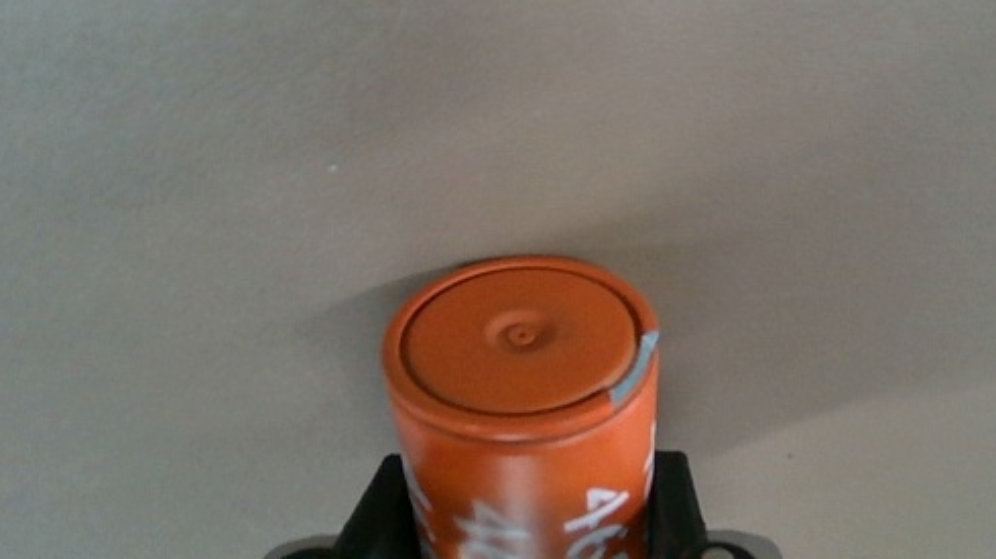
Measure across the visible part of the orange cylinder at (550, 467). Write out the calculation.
Physical size ~ 4.0 cm
Opposite edges: (405, 467), (651, 467)
Size in the image = 651 - 405 = 246 px
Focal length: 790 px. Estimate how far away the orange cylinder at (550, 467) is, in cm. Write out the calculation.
Depth = focal length * physical size / size in the image = 790 * 4.0 / 246 = 12.8 cm
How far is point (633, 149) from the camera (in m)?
0.140
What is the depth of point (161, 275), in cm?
13.9
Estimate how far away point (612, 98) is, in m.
0.135
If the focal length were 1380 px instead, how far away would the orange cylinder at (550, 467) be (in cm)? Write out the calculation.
Depth = focal length * physical size / size in the image = 1380 * 4.0 / 246 = 22.4 cm
